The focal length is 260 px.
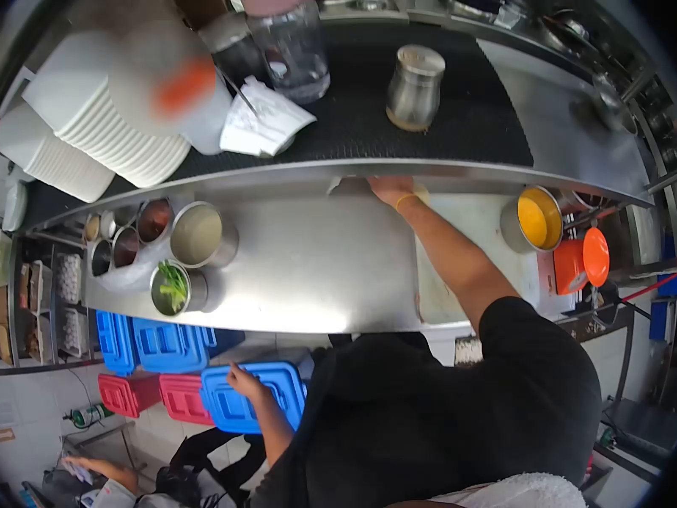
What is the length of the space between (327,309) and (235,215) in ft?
1.259

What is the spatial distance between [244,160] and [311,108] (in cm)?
10.7

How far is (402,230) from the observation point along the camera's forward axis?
26.43 inches

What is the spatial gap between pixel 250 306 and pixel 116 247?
51.8cm

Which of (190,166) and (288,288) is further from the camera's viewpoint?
(288,288)

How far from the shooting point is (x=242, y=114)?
245 millimetres

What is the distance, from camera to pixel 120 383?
1.048 metres

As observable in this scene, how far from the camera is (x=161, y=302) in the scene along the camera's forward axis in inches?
24.72

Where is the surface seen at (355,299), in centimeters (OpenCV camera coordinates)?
(4.3, 11.8, 66.3)

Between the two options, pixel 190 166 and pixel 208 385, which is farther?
pixel 208 385

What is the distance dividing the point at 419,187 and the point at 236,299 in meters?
0.588

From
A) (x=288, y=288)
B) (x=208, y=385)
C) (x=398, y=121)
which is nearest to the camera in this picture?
(x=398, y=121)

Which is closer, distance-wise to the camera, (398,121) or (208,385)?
(398,121)

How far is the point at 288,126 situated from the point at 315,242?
0.467 m

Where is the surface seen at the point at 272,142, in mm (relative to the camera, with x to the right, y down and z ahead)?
(-63, -108, 231)

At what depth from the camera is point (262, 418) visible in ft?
1.654

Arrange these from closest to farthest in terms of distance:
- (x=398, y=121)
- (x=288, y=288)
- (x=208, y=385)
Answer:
(x=398, y=121) < (x=288, y=288) < (x=208, y=385)

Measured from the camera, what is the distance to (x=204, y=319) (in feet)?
2.220

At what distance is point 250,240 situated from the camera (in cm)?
71.6

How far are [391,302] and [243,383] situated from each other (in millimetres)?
431

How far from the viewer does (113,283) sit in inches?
24.63

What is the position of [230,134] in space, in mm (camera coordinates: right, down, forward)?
(-119, -135, 252)

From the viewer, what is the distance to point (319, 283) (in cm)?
68.0
